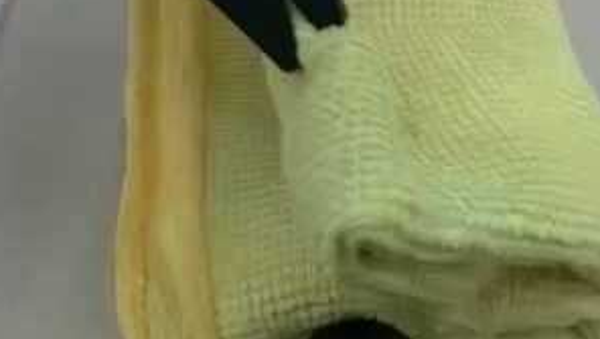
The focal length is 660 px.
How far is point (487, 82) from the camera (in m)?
0.10
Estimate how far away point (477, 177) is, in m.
0.09
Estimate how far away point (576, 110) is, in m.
0.10
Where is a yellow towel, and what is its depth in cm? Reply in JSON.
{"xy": [394, 185], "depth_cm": 8.7}
